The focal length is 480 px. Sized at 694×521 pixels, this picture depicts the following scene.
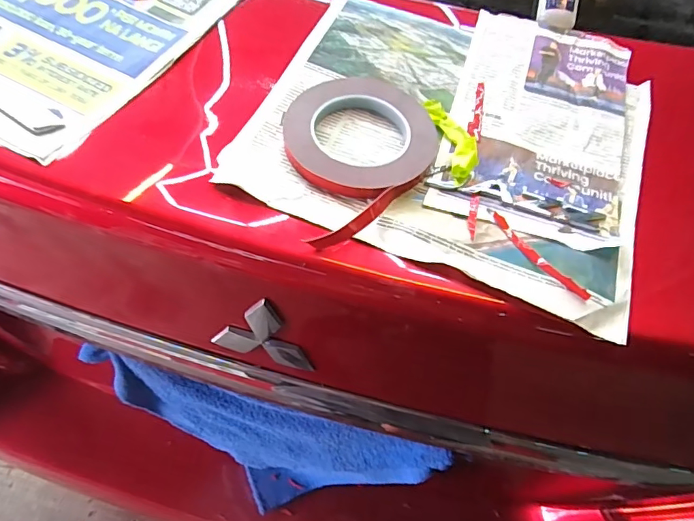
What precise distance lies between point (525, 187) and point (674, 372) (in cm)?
77.4

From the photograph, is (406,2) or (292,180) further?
(406,2)

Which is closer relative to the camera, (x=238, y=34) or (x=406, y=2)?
(x=238, y=34)

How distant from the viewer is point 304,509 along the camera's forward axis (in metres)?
1.001

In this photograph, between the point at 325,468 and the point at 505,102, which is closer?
the point at 505,102

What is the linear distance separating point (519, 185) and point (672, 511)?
44.6 cm

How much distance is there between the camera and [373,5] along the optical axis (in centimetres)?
49.4

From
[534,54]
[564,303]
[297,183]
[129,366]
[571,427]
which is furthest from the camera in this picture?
[571,427]

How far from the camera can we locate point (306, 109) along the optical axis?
400 mm

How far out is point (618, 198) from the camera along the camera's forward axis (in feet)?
1.318

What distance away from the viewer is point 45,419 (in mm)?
736

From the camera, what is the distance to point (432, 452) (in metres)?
0.531

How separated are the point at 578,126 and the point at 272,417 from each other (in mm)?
445

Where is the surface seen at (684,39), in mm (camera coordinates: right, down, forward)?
(377, -247, 541)

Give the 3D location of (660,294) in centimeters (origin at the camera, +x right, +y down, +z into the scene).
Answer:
(88.6, 9.7, 137.3)

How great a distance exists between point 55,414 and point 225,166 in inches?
23.87

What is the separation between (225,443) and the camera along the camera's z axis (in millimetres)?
632

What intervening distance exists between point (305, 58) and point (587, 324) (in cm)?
33.0

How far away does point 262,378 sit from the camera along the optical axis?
0.478m

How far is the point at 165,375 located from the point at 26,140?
0.975ft

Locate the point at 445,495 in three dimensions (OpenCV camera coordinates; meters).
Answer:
(0.165, 0.395, 0.813)

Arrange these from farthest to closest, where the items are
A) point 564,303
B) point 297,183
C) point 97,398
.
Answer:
point 97,398
point 297,183
point 564,303

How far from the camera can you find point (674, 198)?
1.458 metres
